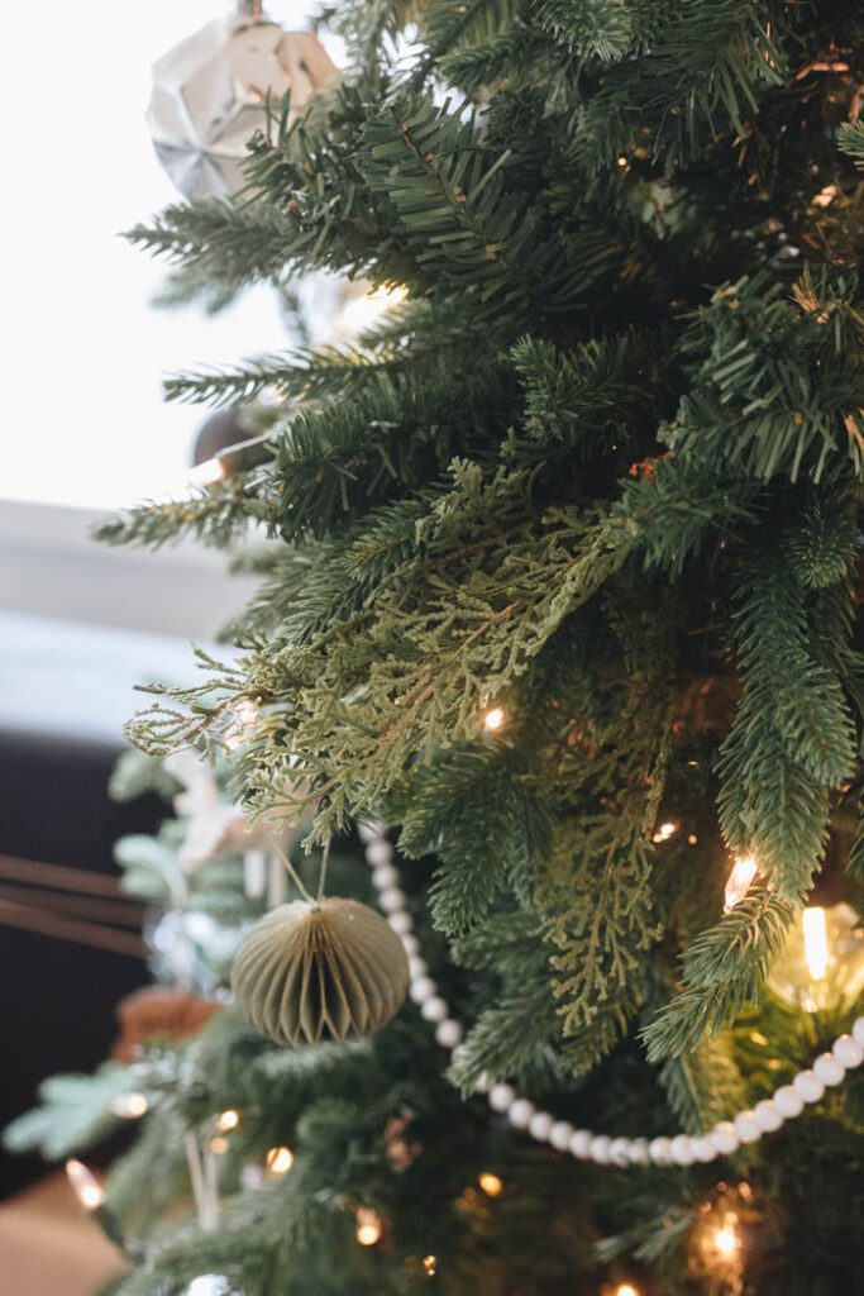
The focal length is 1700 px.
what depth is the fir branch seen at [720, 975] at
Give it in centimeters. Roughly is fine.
62 cm.

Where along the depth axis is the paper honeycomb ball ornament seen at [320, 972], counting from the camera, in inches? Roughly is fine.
30 in or so.

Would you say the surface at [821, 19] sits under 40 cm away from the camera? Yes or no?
No.

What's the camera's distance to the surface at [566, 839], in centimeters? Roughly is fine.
Its depth is about 69 cm.

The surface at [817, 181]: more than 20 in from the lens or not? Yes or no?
Yes.

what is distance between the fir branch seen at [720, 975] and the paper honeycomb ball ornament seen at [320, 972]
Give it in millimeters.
About 204 mm, straight-line.

